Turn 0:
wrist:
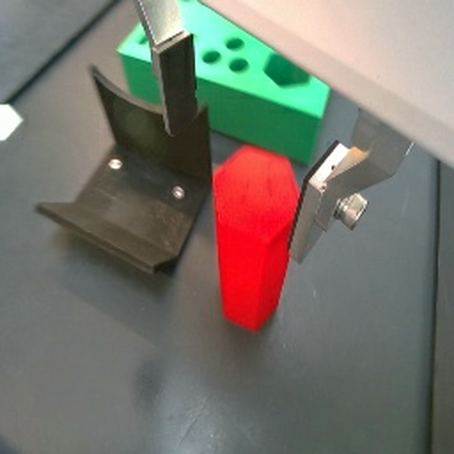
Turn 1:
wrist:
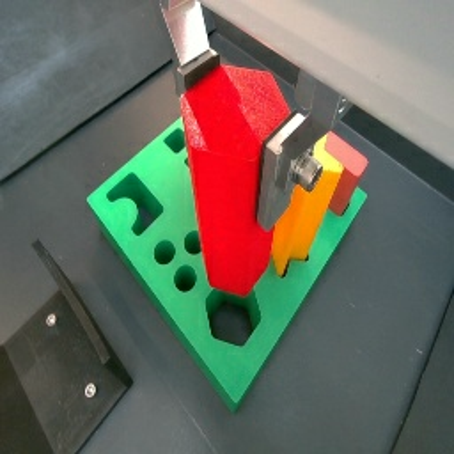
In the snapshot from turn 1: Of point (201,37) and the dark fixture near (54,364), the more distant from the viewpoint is the dark fixture near (54,364).
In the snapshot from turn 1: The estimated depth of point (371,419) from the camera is 0.268 m.
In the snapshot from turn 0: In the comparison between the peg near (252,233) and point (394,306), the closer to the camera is the peg near (252,233).
